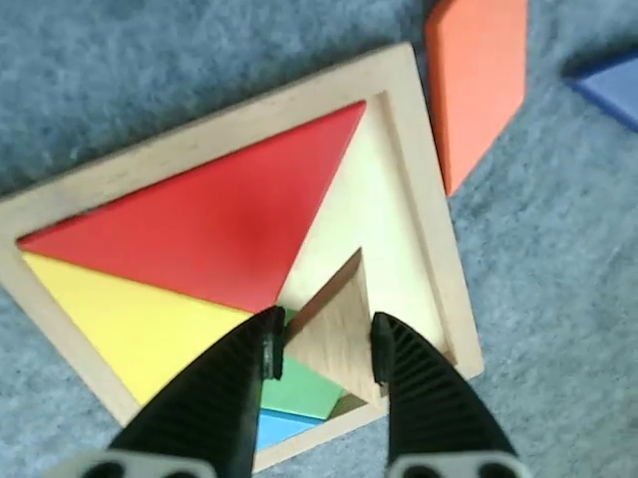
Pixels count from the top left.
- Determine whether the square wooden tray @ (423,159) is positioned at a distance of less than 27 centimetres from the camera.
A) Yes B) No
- A) Yes
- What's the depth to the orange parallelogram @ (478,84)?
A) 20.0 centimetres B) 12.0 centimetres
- B) 12.0 centimetres
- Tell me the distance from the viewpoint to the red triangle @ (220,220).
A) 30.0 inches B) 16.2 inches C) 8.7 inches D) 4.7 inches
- D) 4.7 inches
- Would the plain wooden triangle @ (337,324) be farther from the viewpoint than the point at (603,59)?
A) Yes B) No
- B) No
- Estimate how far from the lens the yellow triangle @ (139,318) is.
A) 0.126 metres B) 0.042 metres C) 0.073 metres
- A) 0.126 metres
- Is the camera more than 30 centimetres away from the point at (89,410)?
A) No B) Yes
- A) No
